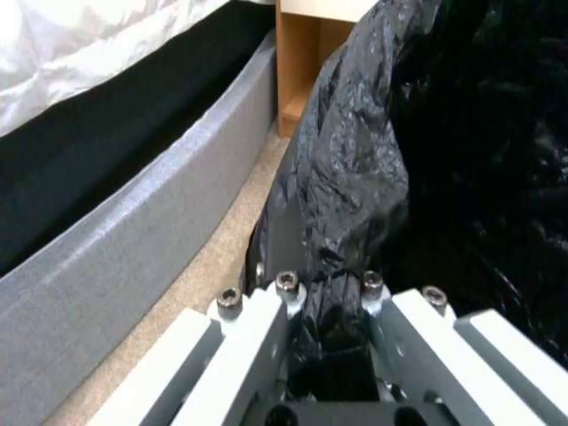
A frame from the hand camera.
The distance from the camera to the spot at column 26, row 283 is 36.6 centimetres.
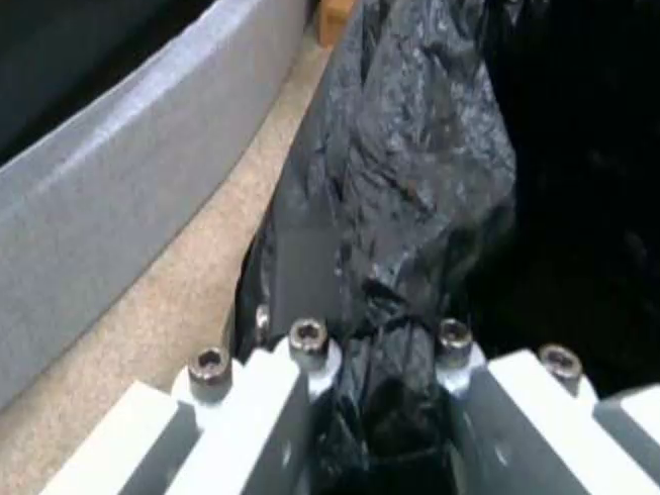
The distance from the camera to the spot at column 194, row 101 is 60.5 centimetres.
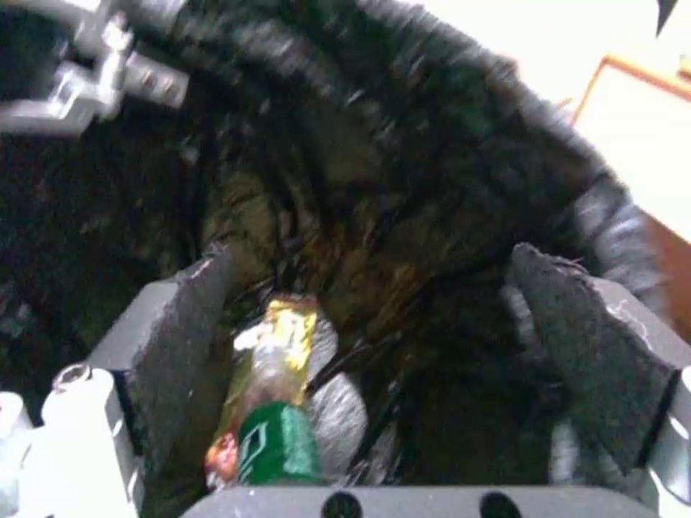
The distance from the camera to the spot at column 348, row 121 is 22.3 centimetres.
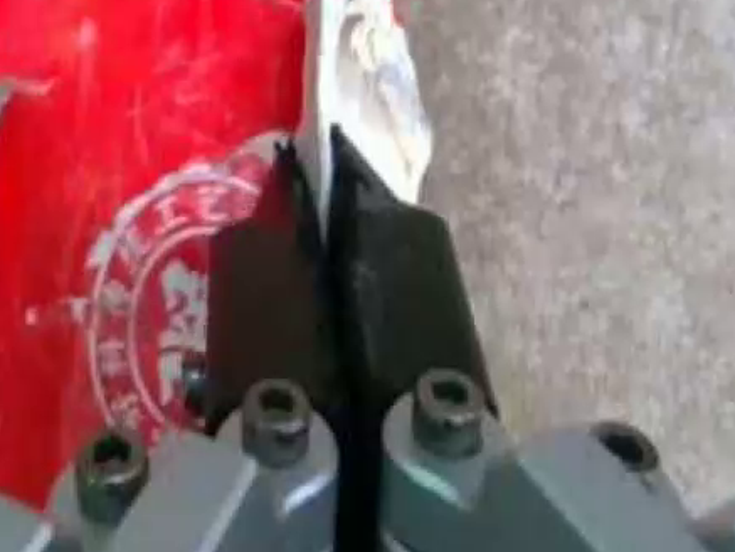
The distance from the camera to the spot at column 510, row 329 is 21.6 centimetres.
